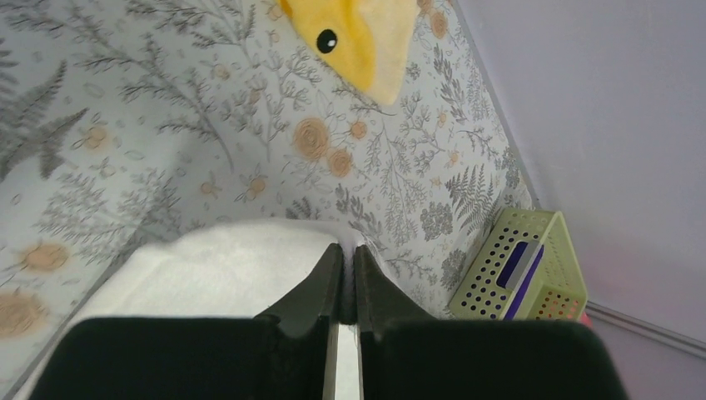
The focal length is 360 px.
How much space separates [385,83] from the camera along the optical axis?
348 millimetres

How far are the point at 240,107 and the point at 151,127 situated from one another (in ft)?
0.217

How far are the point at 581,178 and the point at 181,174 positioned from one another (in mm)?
570

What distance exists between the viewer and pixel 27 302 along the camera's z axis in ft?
0.725

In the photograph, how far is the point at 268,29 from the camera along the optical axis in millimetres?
284

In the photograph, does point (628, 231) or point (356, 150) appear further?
point (628, 231)

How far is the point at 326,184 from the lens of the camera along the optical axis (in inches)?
13.71

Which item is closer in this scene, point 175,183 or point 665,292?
point 175,183

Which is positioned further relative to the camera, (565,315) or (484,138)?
(565,315)

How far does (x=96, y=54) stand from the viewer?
22.0 cm

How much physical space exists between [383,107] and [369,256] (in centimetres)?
27.8

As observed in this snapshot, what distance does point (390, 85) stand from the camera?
35.2 centimetres

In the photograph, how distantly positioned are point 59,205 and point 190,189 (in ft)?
0.256

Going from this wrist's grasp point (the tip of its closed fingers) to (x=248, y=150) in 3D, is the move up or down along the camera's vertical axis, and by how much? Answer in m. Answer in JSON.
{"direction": "up", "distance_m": 0.063}

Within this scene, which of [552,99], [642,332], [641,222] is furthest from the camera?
[642,332]

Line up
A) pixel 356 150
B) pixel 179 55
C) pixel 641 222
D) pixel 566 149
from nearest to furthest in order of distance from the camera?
1. pixel 179 55
2. pixel 356 150
3. pixel 566 149
4. pixel 641 222

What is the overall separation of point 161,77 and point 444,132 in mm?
317

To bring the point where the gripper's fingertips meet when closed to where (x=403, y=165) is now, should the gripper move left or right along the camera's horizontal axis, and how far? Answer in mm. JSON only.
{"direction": "right", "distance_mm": 58}

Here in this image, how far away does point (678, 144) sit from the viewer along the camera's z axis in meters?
0.419

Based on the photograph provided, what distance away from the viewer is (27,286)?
0.220 m

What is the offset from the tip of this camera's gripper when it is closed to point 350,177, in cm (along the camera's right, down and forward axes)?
(-0.2, -4.5, 21.6)

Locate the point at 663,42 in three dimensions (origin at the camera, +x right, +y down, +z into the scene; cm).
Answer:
(29.8, -15.5, 34.2)

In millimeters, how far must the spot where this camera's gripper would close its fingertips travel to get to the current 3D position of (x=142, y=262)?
173

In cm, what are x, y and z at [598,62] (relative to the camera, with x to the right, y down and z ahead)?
(27.0, -15.6, 39.3)

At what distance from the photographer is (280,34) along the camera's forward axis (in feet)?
0.953

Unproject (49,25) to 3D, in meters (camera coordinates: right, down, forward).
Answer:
(-0.175, -0.102, 0.204)

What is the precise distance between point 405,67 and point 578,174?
370mm
